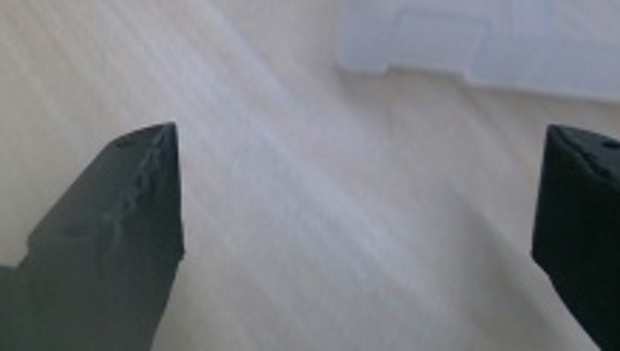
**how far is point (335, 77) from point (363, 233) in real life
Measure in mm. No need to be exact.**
37 mm

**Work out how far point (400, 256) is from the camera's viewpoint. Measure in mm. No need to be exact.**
It's roughly 120 mm from the lens.

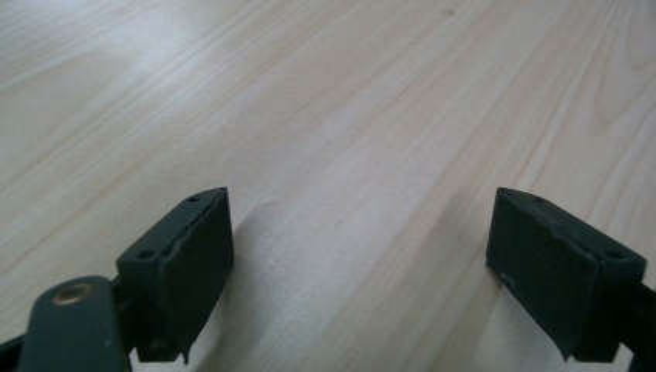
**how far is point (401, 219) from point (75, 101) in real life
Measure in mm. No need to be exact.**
132 mm

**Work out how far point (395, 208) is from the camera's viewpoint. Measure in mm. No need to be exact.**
It's roughly 109 mm from the lens.

